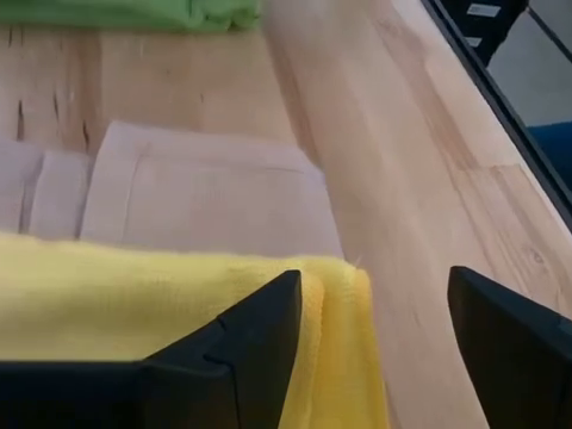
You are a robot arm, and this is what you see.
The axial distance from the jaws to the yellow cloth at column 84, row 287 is 0.01 m.
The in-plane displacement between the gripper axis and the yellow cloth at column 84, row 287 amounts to 0.09 m left and 0.01 m down.
